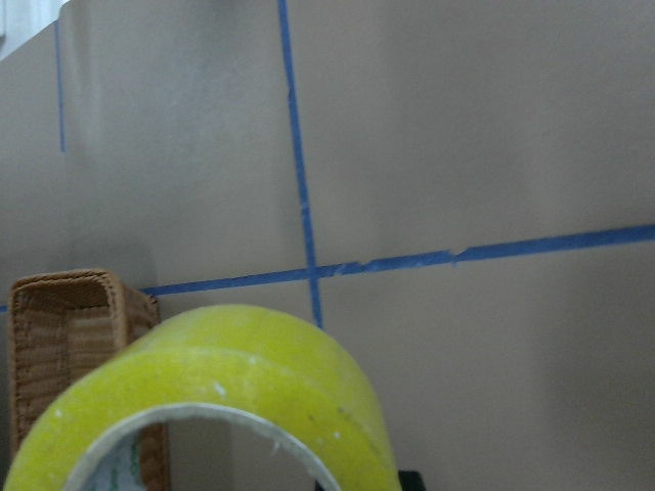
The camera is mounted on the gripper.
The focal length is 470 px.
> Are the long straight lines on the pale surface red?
No, they're blue
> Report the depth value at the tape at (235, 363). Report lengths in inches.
4.2 inches
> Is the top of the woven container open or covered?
Open
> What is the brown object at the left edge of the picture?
A woven basket
